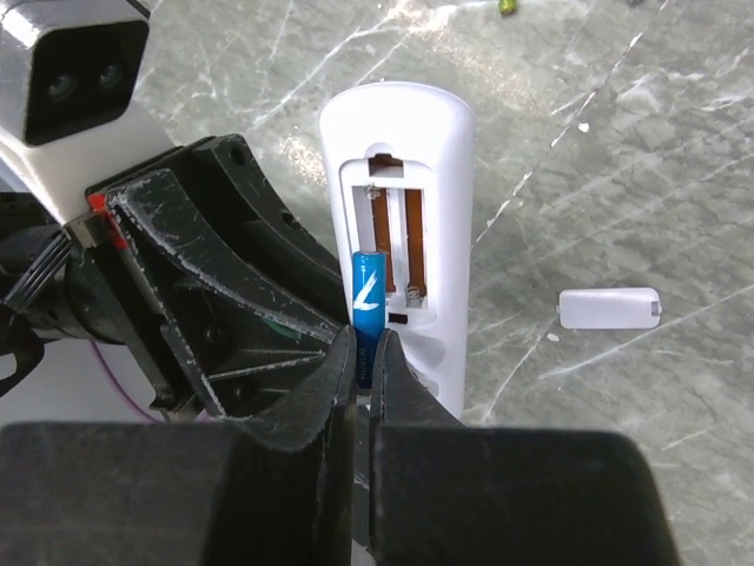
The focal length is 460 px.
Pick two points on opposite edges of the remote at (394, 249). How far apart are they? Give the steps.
Real size ≈ 4.2 cm
Edges: (338, 249), (470, 249)
Size in the image = 470 − 338 = 132 px
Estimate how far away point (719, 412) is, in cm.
30.2
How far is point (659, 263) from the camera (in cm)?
29.8
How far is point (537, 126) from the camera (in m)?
0.31
